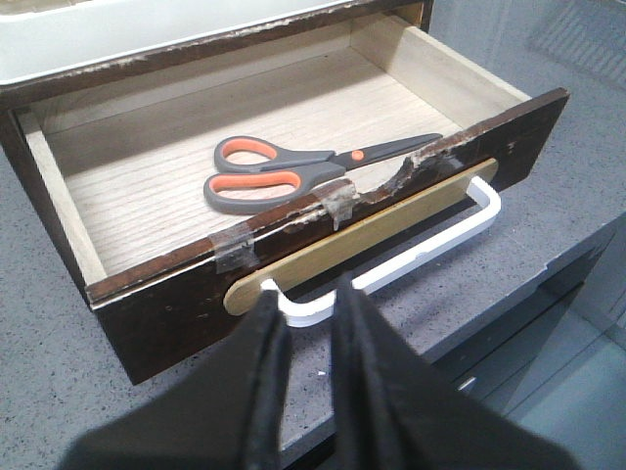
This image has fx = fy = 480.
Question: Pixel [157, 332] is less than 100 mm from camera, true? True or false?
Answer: False.

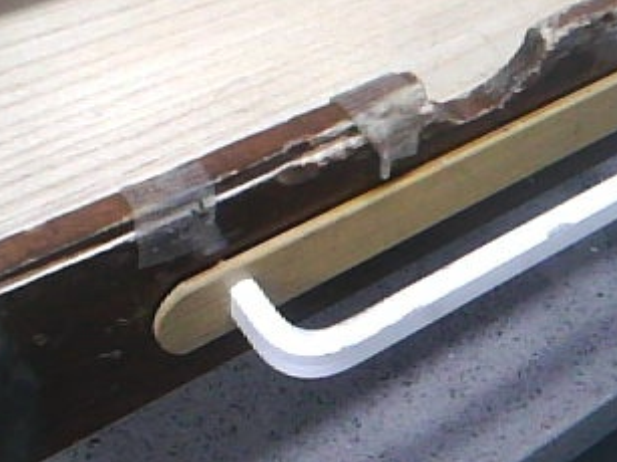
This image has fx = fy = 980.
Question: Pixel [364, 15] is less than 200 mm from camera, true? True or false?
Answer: False.

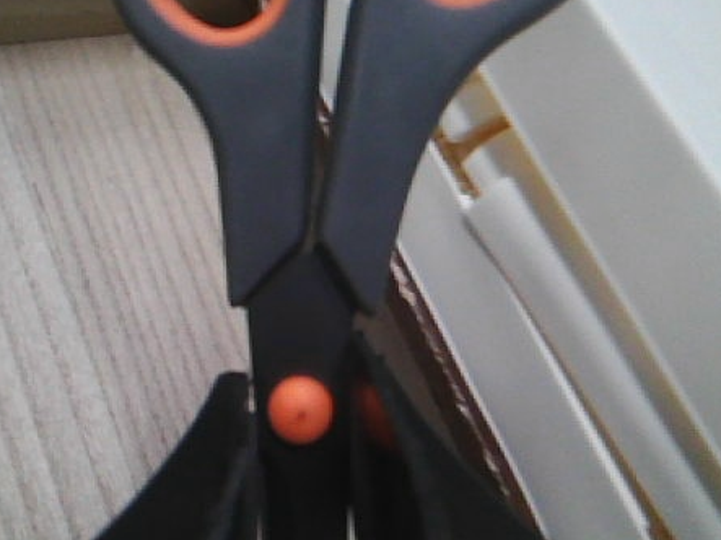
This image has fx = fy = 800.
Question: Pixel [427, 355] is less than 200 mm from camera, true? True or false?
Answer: False.

